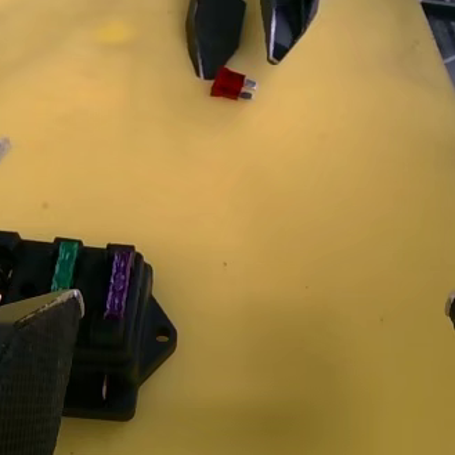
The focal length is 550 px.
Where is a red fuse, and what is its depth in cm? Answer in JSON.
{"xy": [231, 85], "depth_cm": 24.0}
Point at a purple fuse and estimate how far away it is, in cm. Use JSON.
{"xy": [121, 271], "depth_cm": 14.7}
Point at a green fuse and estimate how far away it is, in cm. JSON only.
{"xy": [62, 278], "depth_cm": 14.8}
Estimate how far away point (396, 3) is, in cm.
31.4
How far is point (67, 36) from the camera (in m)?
0.253
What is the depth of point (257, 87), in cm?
25.1
